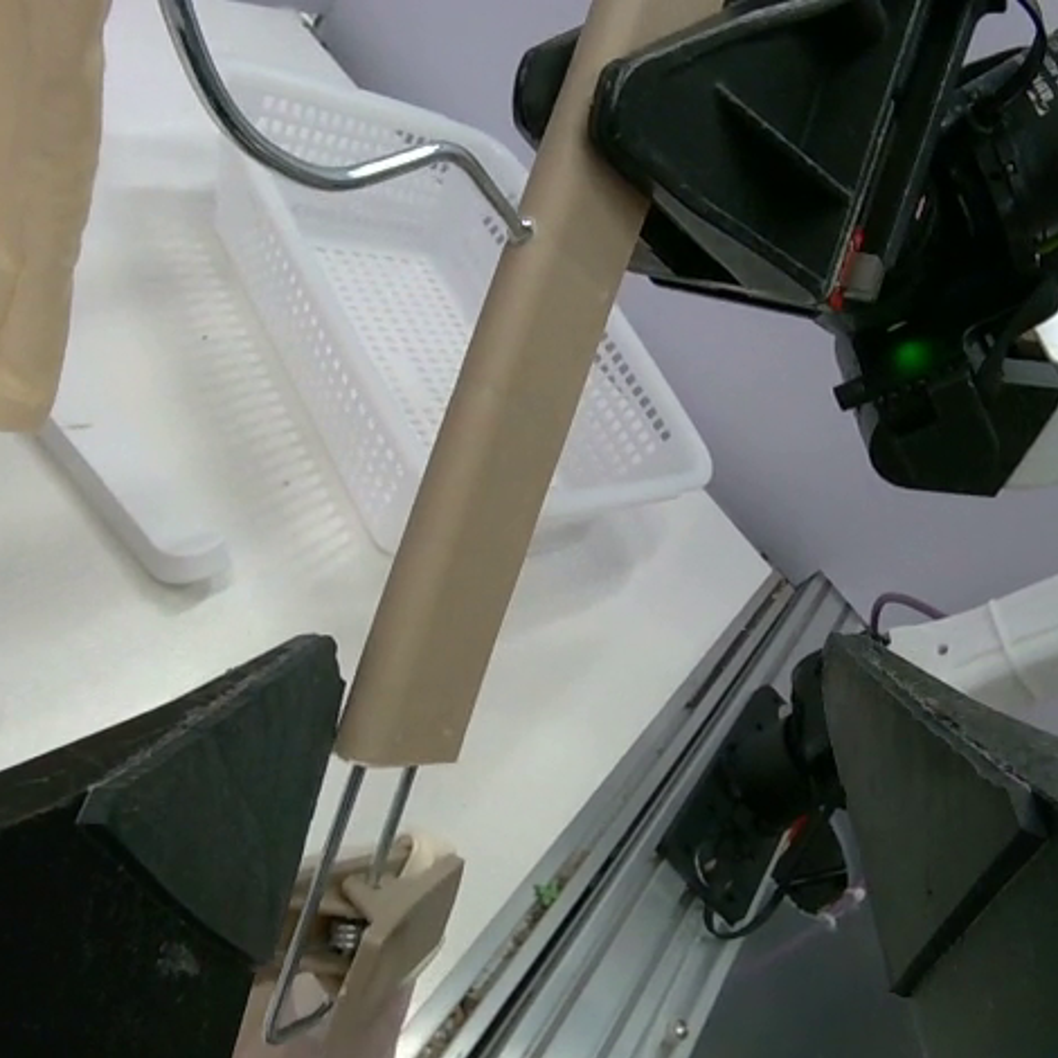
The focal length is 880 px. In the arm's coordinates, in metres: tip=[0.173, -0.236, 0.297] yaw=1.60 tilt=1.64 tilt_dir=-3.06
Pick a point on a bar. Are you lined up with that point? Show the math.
Bar: pixel (485, 428)
Going straight down, the gripper lands at: (473, 740)
Offset right in the image ≈ -0.027 m
Offset up in the image ≈ 0.033 m
Image right, in the arm's axes = (cos(yaw), sin(yaw)) = (cos(1.60), sin(1.60)) = (-0.029, 1.000)
Image up, in the arm's axes = (-sin(yaw), cos(yaw)) = (-1.000, -0.029)
Move = offset right × image right + offset up × image up = -0.027 × (-0.029, 1.000) + 0.033 × (-1.000, -0.029) = (-0.032, -0.028) m
Goal = tip + move = (0.173, -0.236) + (-0.032, -0.028) = (0.141, -0.264) m
Length of the move = √((-0.032)² + (-0.028)²) = 0.043 m
Lined up (within 0.02 m)? 0.043 ≥ 0.02, so no
